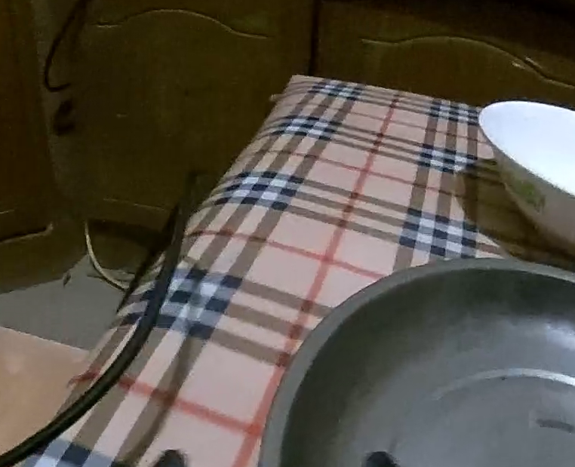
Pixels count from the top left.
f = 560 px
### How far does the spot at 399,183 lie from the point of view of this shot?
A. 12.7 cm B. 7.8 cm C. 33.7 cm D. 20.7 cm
C. 33.7 cm

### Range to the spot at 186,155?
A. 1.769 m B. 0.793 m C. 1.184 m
B. 0.793 m

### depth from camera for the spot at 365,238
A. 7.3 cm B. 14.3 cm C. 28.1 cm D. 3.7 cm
C. 28.1 cm

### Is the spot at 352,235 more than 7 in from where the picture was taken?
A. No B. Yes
B. Yes

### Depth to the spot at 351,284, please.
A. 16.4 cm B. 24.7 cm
B. 24.7 cm

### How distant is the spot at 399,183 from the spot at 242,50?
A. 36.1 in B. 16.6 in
B. 16.6 in

